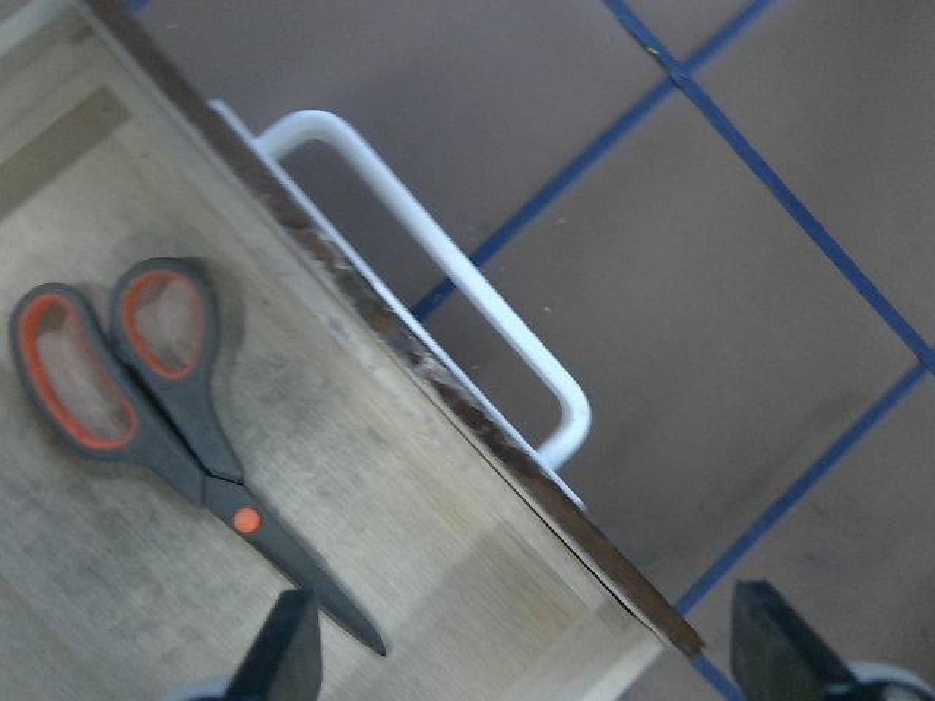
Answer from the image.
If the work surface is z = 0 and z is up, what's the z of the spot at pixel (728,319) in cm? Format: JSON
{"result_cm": 0.0}
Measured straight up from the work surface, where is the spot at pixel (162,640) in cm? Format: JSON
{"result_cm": 12.6}
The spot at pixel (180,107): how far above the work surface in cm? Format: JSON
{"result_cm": 18.1}
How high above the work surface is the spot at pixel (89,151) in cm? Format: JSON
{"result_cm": 11.6}
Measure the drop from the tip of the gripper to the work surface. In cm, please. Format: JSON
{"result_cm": 24.4}
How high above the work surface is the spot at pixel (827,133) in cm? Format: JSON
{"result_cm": 0.0}
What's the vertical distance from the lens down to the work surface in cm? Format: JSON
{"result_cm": 40.1}
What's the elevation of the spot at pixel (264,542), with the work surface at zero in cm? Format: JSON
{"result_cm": 12.4}
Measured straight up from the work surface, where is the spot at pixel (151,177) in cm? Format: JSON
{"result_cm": 11.5}
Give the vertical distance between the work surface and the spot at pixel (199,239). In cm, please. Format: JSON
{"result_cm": 11.5}
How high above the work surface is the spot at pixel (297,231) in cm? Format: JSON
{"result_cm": 17.9}
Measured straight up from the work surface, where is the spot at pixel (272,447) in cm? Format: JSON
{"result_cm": 11.8}
